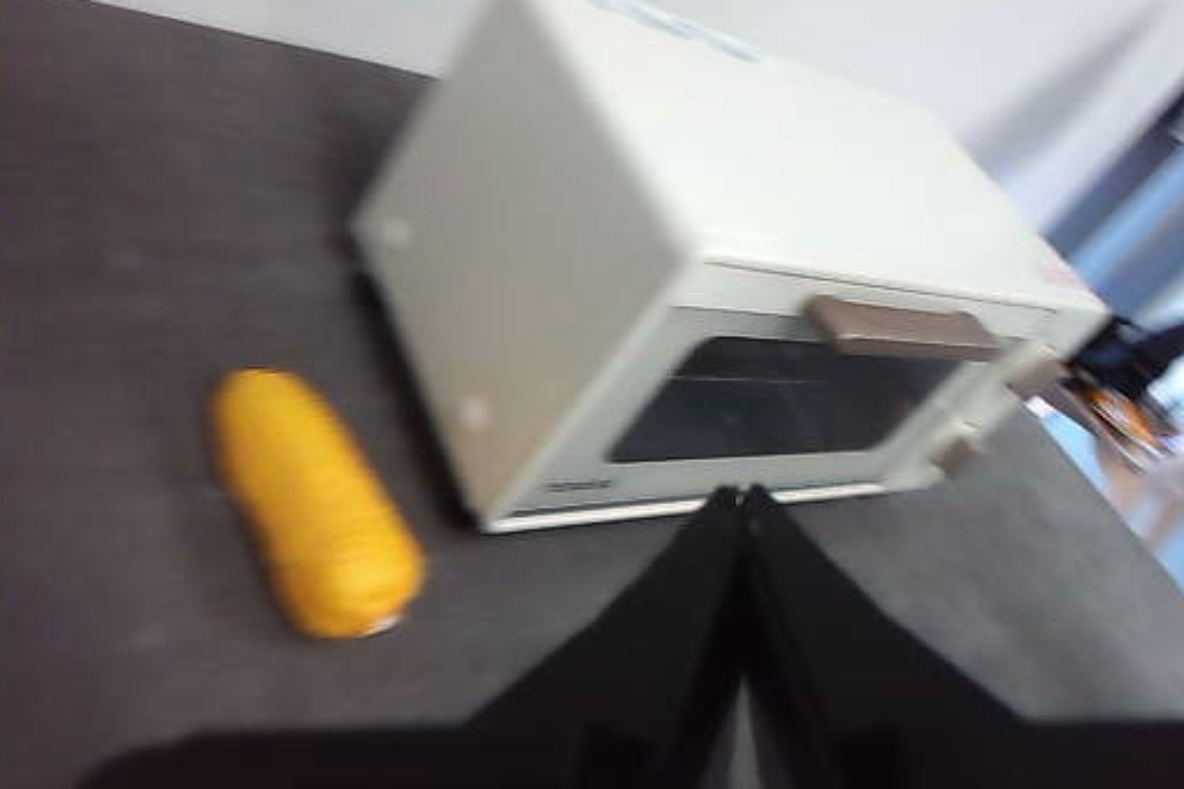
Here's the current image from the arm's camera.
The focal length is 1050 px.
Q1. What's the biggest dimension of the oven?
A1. 407 mm or so.

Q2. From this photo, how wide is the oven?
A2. Maybe 280 mm.

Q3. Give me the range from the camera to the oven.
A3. Approximately 408 mm.

